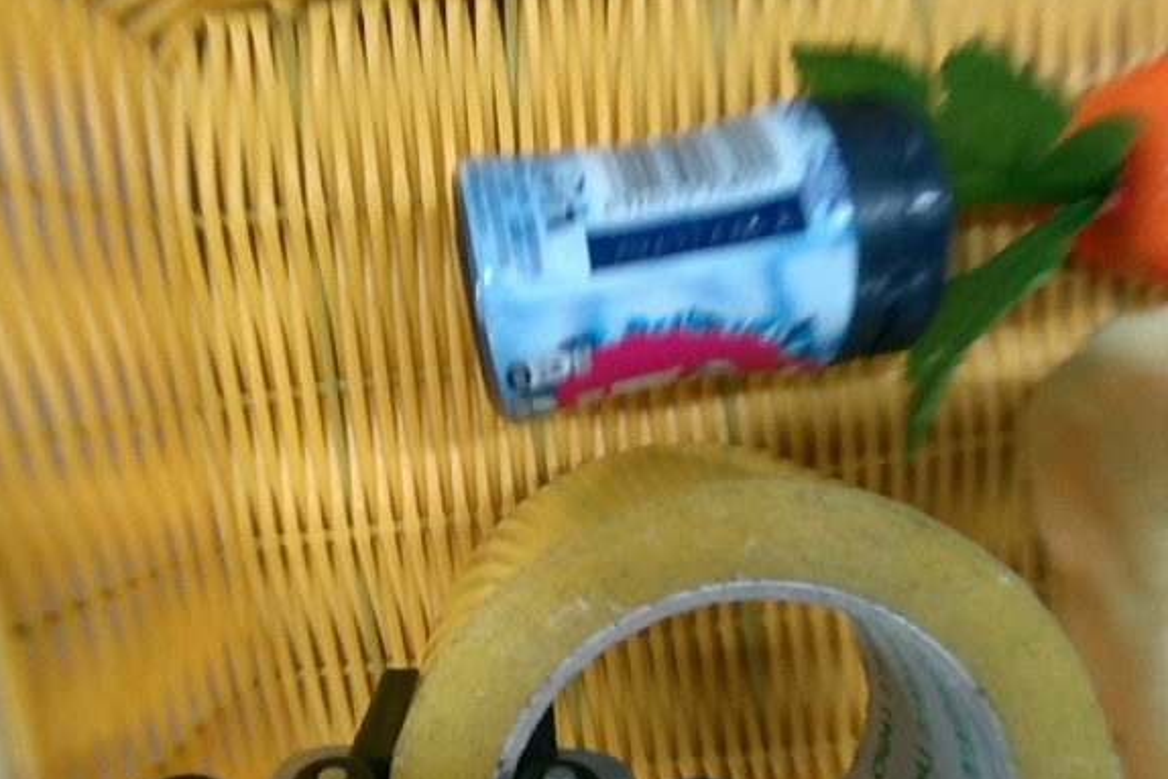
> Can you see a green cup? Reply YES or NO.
NO.
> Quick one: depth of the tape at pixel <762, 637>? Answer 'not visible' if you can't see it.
About 18.3 cm.
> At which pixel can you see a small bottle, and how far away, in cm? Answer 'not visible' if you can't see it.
<701, 249>, 12.3 cm
